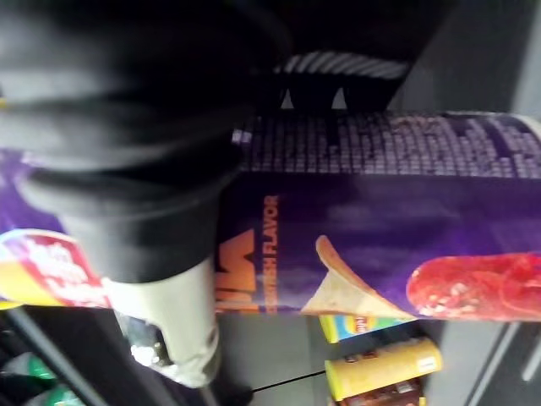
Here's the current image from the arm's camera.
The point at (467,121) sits 8.2 centimetres from the camera.
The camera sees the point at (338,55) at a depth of 8.2 centimetres.
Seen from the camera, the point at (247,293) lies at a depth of 7.7 centimetres.
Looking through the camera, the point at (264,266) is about 7.3 centimetres away.
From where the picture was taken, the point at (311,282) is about 7.5 centimetres away.
